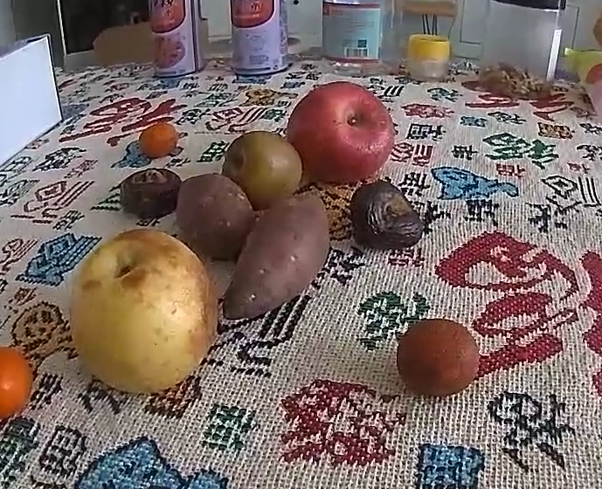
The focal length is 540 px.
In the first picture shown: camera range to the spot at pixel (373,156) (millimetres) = 328
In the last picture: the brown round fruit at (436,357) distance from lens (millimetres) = 189
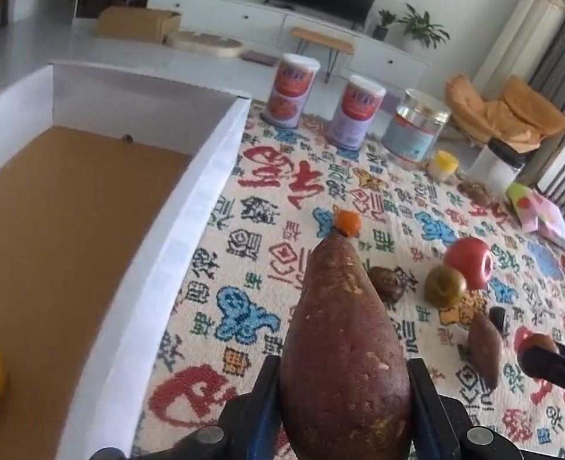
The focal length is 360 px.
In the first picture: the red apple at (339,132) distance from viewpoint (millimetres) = 321
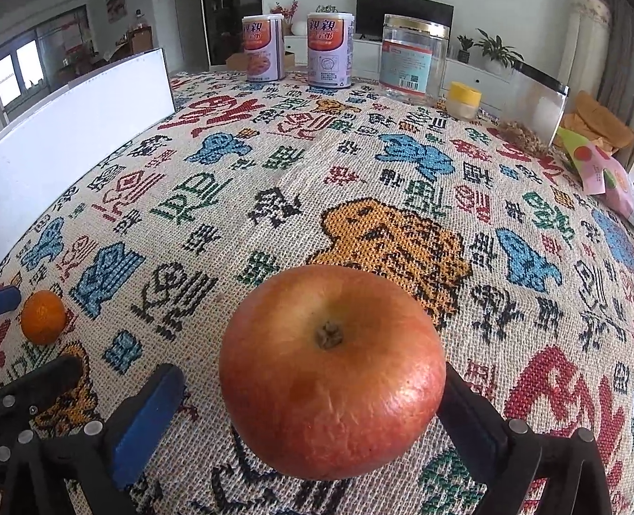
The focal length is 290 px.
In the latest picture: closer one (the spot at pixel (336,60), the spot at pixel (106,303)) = spot at pixel (106,303)
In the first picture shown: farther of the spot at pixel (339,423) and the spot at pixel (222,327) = spot at pixel (222,327)
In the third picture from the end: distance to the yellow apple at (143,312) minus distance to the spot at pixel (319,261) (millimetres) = -63
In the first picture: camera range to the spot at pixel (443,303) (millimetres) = 244
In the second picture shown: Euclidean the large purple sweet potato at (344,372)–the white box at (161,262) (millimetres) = 163
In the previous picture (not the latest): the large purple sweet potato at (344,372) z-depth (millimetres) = 88
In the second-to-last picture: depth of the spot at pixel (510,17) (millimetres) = 2063
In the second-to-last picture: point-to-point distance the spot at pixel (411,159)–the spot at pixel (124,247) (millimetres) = 485
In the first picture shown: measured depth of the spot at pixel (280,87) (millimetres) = 556
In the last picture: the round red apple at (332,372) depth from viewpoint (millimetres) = 66
